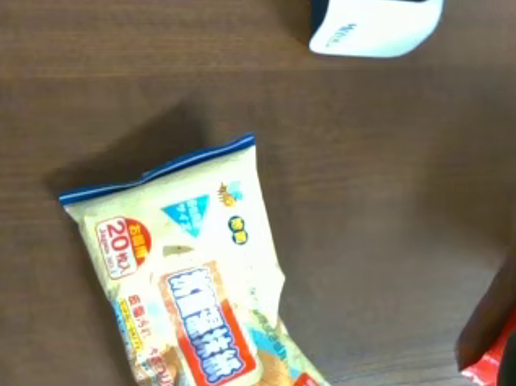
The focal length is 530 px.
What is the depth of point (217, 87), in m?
0.41
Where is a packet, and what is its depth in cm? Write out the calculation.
Position in the image: (174, 230)
Edges: (124, 341), (282, 284)
Apparent size = √((282 − 124)² + (341 − 284)²) = 168 px
Real size ≈ 11.1 cm
Distance = focal length × real size / apparent size = 530 × 11.1 / 168 = 35.0 cm
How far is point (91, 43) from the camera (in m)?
0.39
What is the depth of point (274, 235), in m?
0.41
